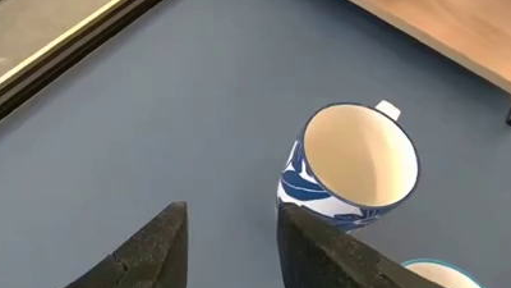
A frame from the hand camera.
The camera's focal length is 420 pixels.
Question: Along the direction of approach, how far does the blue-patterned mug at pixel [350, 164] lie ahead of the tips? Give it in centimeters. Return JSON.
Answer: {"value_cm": 19.7}

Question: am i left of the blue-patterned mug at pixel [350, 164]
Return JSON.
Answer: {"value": true}

